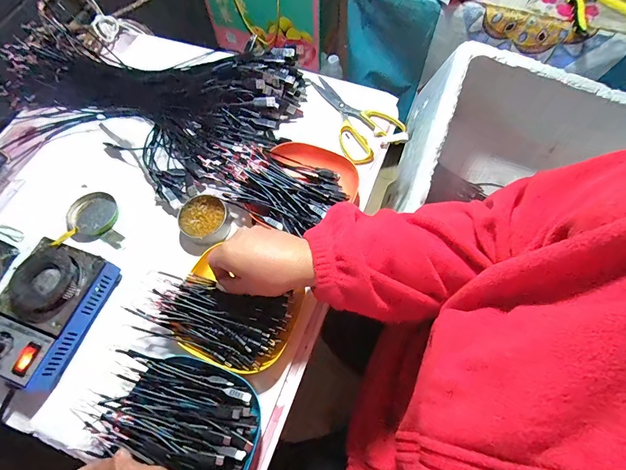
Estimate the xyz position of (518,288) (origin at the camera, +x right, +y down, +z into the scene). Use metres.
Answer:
(0.152, 0.039, 0.249)

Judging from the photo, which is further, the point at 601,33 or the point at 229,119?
the point at 601,33

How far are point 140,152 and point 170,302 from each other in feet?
0.823

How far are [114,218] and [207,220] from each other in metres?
0.139

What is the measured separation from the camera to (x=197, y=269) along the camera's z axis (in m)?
0.431

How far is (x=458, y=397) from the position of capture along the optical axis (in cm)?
24.2

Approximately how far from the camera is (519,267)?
242 mm

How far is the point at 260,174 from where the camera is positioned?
44.2 centimetres

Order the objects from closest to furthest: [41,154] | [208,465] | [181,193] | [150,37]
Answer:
[208,465]
[181,193]
[41,154]
[150,37]

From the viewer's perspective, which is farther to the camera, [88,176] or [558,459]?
[88,176]

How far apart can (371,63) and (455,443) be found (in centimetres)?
75.8

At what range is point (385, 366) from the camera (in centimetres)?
45.0

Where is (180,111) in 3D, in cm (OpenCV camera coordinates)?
(-19.9, -18.5, 50.8)

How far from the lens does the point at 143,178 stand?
0.498 meters

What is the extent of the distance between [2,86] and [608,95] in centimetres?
97.3

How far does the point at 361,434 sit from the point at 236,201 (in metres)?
0.342

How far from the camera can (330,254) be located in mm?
310

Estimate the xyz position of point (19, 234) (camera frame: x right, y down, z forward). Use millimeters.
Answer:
(-408, 0, 469)

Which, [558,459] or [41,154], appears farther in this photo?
[41,154]

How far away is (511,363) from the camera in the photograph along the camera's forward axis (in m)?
0.213

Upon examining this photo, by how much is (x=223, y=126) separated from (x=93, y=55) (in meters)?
0.296

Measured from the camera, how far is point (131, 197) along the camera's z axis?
0.484 meters

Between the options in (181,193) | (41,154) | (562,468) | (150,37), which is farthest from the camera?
(150,37)
